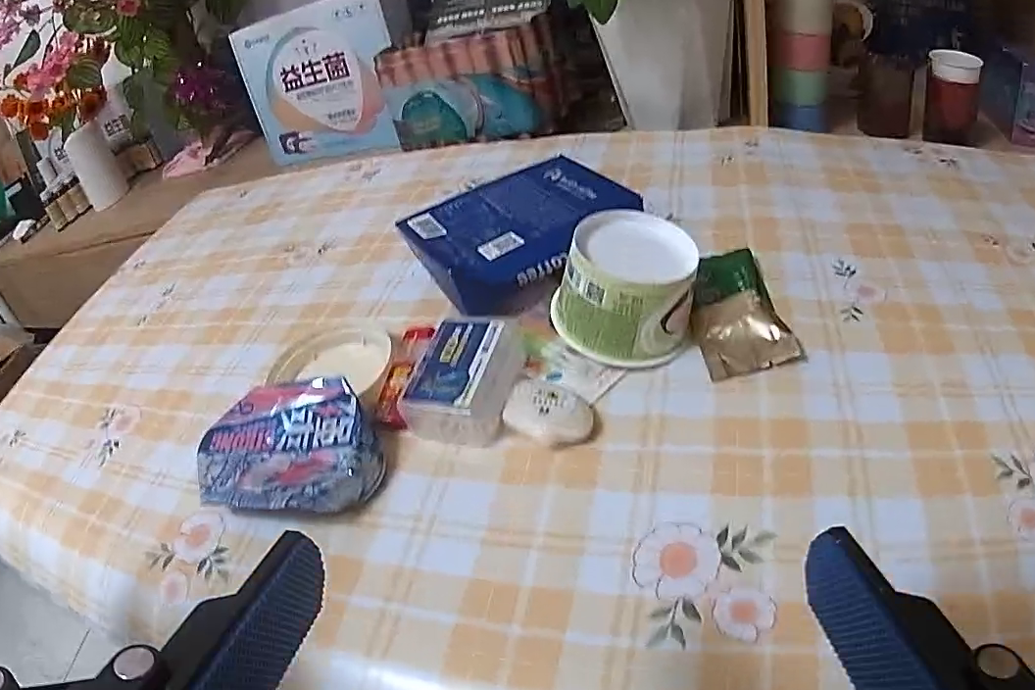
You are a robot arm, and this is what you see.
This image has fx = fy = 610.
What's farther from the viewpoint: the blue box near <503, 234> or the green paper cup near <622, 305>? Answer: the blue box
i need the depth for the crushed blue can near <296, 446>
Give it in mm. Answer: approx. 313 mm
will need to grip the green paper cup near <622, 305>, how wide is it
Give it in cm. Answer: approx. 7.2 cm
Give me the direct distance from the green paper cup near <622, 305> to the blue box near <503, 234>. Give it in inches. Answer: approx. 5.2 in
